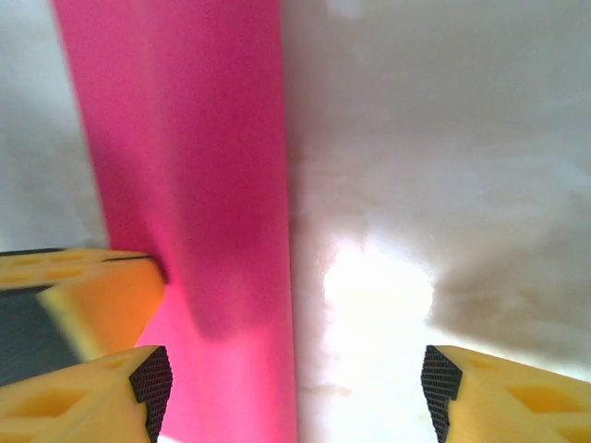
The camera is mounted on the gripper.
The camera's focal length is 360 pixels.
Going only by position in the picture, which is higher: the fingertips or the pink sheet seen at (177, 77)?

the pink sheet seen at (177, 77)

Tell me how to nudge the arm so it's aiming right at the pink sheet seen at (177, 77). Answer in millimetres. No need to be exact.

32 millimetres left, 66 millimetres up

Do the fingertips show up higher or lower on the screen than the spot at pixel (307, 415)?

higher

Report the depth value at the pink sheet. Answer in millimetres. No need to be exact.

about 97 millimetres

